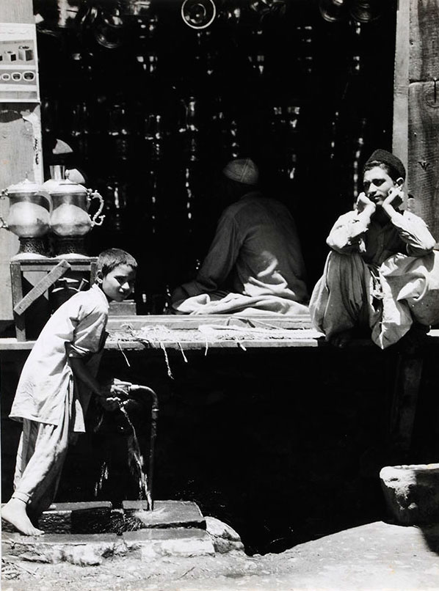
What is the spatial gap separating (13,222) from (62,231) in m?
0.31

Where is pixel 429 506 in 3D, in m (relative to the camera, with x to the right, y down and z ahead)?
(1.31, 1.31, 6.57)

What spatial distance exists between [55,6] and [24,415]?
3.47 meters

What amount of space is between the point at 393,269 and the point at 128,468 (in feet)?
7.63

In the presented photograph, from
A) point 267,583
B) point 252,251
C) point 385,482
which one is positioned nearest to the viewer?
point 267,583

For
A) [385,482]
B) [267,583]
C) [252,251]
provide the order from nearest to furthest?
[267,583], [385,482], [252,251]

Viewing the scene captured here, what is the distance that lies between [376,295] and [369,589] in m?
2.03

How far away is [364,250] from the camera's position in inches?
274

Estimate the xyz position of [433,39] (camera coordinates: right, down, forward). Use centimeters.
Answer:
(151, -180, 743)

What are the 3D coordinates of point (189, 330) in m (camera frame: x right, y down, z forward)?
(-0.22, 0.25, 7.57)

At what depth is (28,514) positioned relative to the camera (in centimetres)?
613

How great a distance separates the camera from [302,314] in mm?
8102

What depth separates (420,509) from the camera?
21.6 ft

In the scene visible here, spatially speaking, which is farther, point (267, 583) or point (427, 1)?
point (427, 1)

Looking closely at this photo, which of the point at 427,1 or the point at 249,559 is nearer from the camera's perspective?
the point at 249,559

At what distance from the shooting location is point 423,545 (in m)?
6.27

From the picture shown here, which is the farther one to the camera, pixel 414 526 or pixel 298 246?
pixel 298 246

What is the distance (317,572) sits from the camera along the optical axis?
588cm

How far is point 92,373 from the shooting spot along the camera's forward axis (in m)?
6.61

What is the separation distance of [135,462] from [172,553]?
1.51 metres

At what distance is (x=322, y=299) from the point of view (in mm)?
6977

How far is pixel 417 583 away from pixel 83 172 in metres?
4.99

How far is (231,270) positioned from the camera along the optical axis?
862cm
